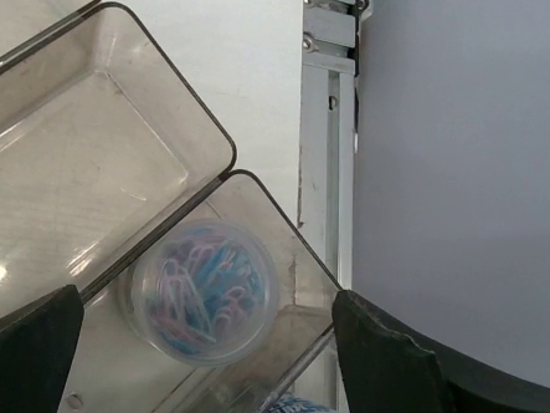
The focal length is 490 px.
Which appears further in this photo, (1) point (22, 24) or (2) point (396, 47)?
(2) point (396, 47)

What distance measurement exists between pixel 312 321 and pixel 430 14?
19.8 cm

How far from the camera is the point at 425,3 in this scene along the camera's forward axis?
0.308m

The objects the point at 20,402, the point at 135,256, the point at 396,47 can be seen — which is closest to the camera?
the point at 20,402

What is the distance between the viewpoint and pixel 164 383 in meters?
0.228

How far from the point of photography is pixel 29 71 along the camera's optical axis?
7.06 inches

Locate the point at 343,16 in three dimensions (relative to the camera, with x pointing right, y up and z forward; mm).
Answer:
(43, 123, 332)

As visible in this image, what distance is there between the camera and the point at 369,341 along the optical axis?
0.117 m

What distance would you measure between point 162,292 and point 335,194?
154 millimetres

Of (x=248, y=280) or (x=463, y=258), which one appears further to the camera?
(x=463, y=258)

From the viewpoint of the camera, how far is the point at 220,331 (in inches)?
7.76

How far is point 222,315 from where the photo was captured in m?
0.198

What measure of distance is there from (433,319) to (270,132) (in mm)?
136

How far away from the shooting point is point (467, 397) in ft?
0.238

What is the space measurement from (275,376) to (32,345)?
0.371 ft

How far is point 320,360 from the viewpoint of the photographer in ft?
0.885

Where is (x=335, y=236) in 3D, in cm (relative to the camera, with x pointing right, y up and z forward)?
(3.7, -1.9, 30.8)

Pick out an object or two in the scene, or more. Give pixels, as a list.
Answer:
- clear brown tray (15, 152)
